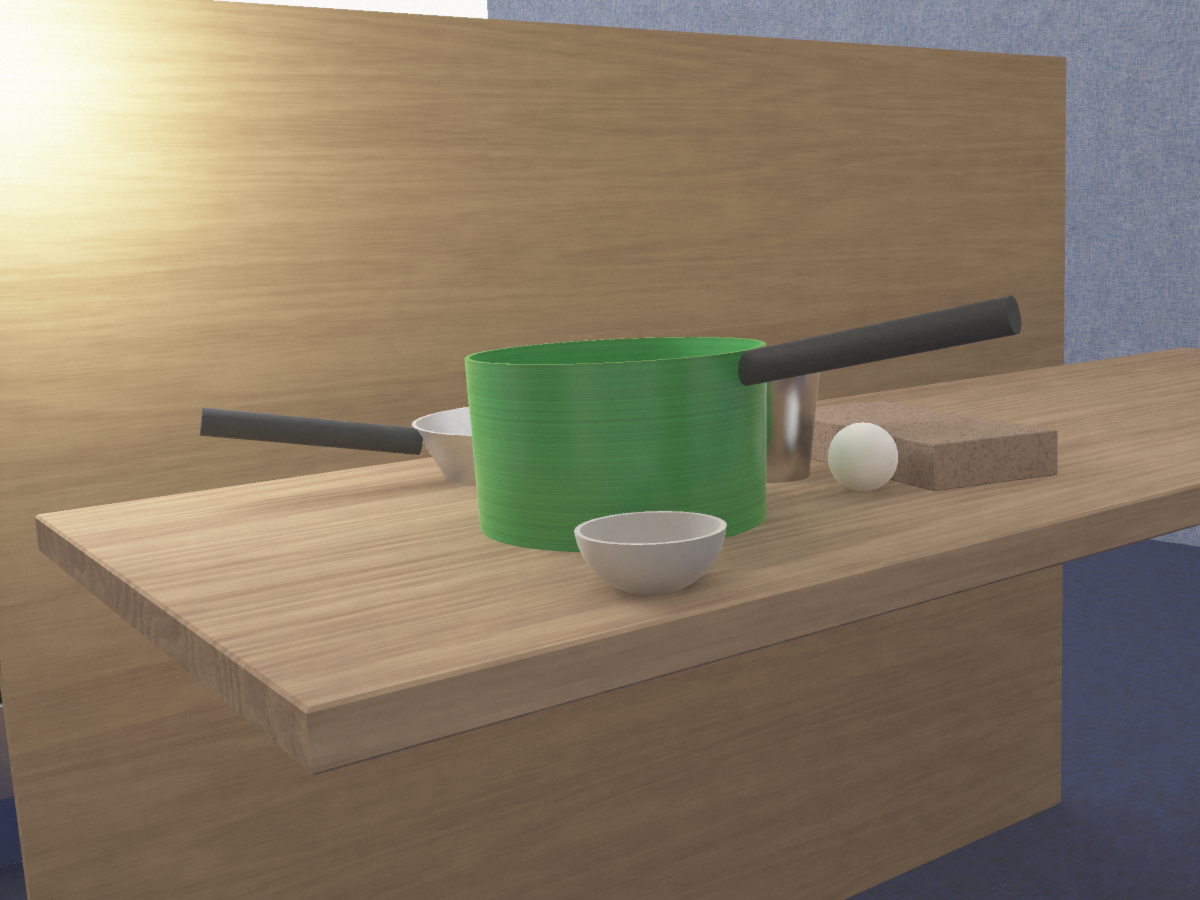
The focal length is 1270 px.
In the depth comparison of the pot at pixel (658, 420) and the box at pixel (946, 444), the closer one is the pot.
The vector from the spot at (454, 55) to the spot at (446, 437) has a length of 559mm.
Seen from the camera, the bowl at pixel (651, 559) lies at a depth of 648mm.
In this image, the depth of the spot at (939, 288) is roughly 1837mm.
